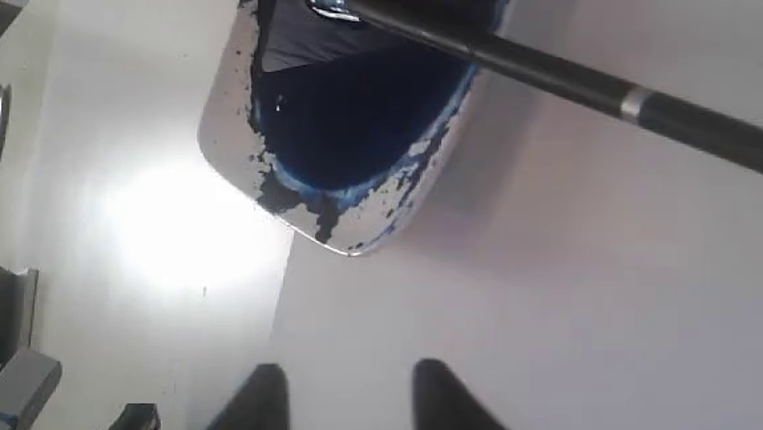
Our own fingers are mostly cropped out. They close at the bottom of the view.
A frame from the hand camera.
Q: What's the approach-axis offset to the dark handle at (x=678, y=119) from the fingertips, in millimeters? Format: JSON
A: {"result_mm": 56}
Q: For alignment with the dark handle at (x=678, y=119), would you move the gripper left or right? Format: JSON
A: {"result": "right"}
